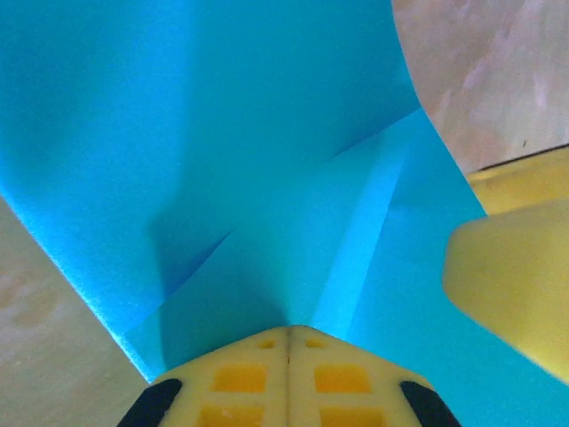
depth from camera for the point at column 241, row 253 7.8 cm
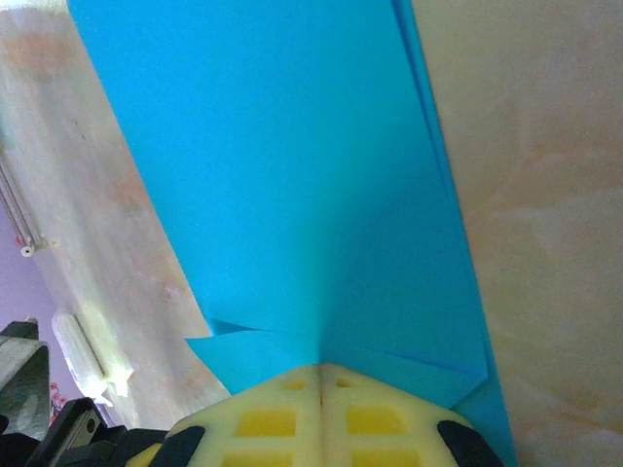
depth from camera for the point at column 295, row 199 7.8 cm
